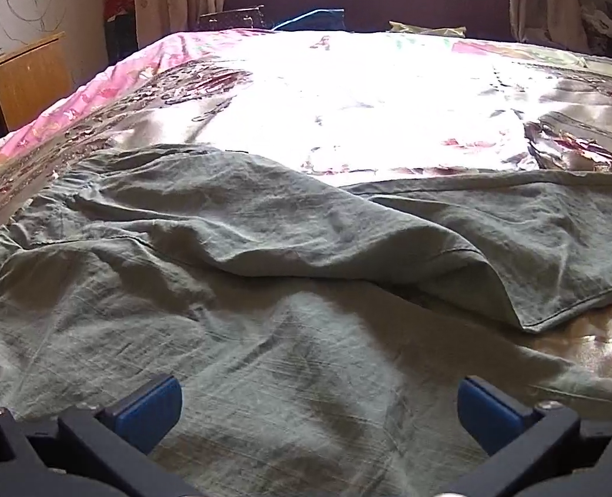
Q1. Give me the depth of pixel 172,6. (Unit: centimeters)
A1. It's about 188.8 cm away.

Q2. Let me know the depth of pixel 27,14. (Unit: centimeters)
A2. The camera is 151.3 cm from pixel 27,14.

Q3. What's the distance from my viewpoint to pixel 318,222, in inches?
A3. I'd estimate 11.6 in.

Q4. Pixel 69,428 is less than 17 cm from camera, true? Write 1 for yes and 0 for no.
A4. 1

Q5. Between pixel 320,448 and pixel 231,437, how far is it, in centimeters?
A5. ~4.0 cm

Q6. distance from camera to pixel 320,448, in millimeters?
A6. It's about 171 mm away.

